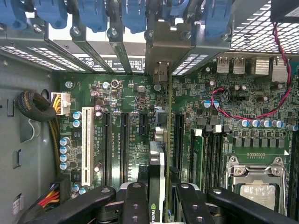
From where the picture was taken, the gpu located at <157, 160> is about 0.135 m away.
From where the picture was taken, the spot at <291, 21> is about 0.087 m away.
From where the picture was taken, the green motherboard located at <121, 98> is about 0.210 m away.
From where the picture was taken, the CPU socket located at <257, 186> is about 0.214 m away.
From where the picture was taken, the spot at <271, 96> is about 0.216 m away.
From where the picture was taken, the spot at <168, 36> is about 0.099 m away.
